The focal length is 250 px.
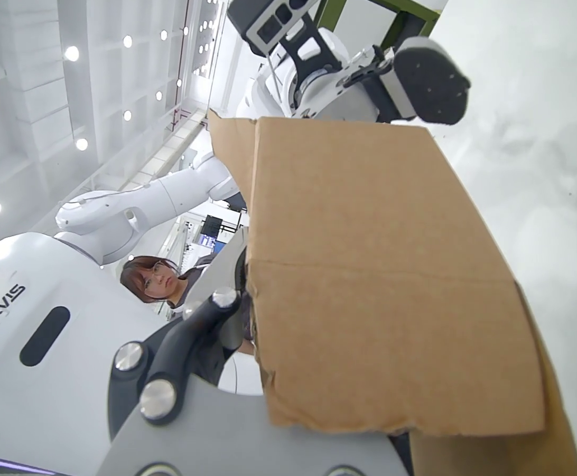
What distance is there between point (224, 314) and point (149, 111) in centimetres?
715.9

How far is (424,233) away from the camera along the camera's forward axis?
0.078 metres

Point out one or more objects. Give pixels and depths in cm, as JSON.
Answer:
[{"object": "carton", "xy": [366, 286], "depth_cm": 6.7}]

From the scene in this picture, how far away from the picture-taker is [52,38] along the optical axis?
3.013 m

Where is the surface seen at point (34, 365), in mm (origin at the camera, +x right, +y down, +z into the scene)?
(-268, 138, 227)

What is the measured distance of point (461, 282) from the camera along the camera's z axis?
0.230ft

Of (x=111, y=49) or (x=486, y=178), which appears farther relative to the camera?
(x=111, y=49)

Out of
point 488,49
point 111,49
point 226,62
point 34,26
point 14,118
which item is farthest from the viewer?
point 226,62

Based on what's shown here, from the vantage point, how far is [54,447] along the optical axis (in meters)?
0.229

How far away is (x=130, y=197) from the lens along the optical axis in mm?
438

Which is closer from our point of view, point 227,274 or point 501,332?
point 501,332

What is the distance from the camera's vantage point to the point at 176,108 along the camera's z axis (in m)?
6.303

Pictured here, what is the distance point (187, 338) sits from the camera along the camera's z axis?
0.222 feet

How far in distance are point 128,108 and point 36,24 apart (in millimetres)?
2143

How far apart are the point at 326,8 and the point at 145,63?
6157 mm

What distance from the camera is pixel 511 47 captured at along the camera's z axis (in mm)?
283

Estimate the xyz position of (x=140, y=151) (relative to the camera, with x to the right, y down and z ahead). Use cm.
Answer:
(-359.0, -208.3, 553.4)

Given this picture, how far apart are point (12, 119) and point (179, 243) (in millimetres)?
3729
